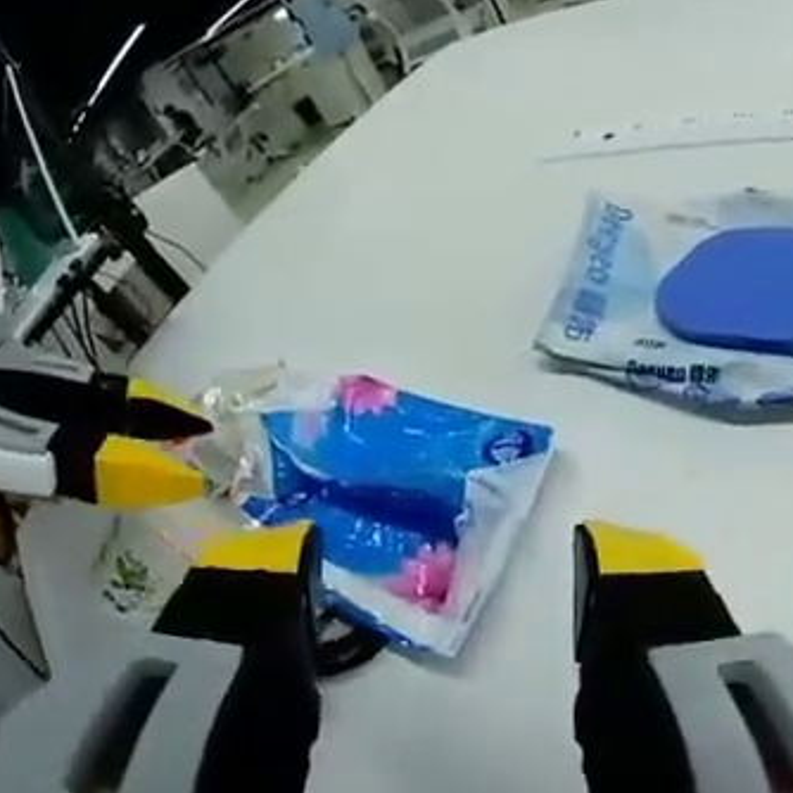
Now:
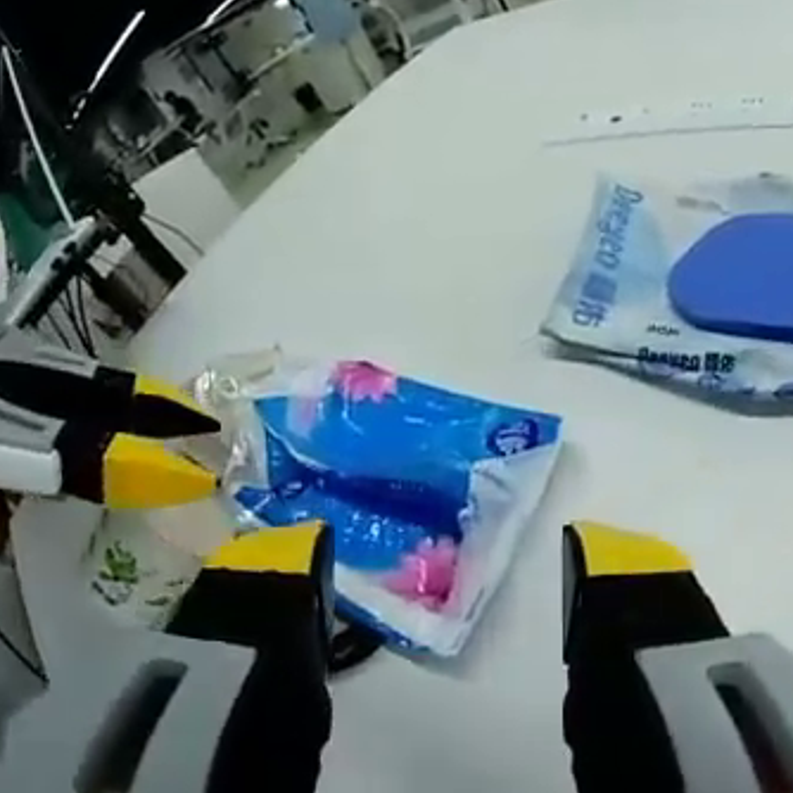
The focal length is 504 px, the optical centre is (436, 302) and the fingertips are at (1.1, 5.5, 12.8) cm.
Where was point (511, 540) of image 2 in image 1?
[505, 544]
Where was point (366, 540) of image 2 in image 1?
[369, 546]
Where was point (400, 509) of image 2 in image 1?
[401, 516]
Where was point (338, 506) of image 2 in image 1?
[341, 515]
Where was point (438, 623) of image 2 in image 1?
[436, 624]
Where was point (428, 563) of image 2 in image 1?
[427, 567]
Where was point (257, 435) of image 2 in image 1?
[263, 447]
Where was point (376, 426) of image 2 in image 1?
[376, 437]
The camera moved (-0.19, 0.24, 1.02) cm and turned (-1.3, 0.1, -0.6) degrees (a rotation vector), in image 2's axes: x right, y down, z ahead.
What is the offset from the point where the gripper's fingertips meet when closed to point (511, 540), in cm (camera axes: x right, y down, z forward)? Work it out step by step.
Match in image 1: (505, 544)
Lens distortion: large, but it has little effect on this depth
Corrected for the turn = (505, 544) rotated by (1.3, -0.1, 0.6) degrees = (501, 531)
Parallax in x = 501 − 511 = -10 px
Pixels from centre = 501 − 436 = 65 px
Depth = (focal length × move right − pixels from centre × move ahead) / parallax = (504 × (-0.19) − 65 × 1.02) / (-10) = (-95.76 − 66.3) / (-10) = -162.06 / (-10) = 16.2 cm
Right of the camera ≈ 2.6 cm
Down from the camera ≈ 8.4 cm
Offset = (right, down, depth) − fingertips = (2.6, 8.4, 16.2) − (1.1, 5.5, 12.8) = (1.5, 2.9, 3.4) cm
Between the fingers? no
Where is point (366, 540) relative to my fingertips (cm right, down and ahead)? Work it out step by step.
Match in image 1: (369, 546)
Lens distortion: too large to triangulate
Depth by eye ≈ 17.8 cm
Right of the camera ≈ -2.7 cm
Down from the camera ≈ 9.2 cm
Offset = (right, down, depth) − fingertips = (-2.7, 9.2, 17.8) − (1.1, 5.5, 12.8) = (-3.8, 3.7, 5.0) cm
Between the fingers? no
